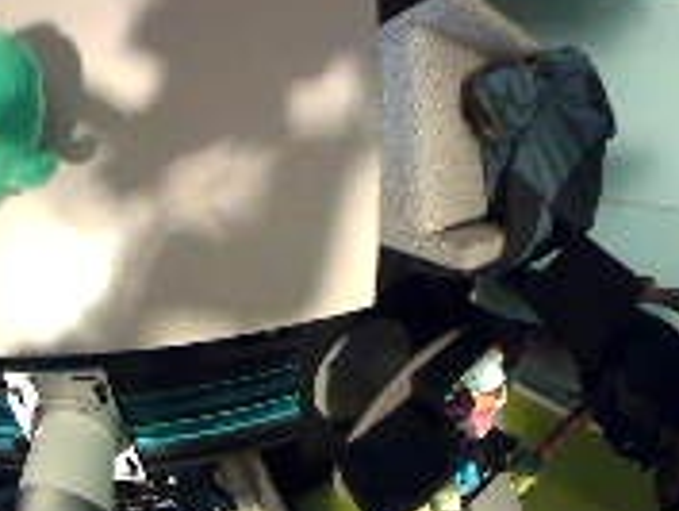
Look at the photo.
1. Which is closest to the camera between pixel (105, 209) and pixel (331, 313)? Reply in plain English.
Comparing pixel (105, 209) with pixel (331, 313), the nearer to the camera is pixel (105, 209).
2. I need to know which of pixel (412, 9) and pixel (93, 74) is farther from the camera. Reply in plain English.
Comparing pixel (93, 74) and pixel (412, 9), the more distant object is pixel (412, 9).
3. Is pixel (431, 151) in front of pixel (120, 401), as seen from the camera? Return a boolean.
false
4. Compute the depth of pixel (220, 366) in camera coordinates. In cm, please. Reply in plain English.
In this image, the depth of pixel (220, 366) is roughly 31.7 centimetres.
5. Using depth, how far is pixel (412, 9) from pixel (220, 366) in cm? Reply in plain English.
The estimated distance from pixel (220, 366) to pixel (412, 9) is 103.9 centimetres.
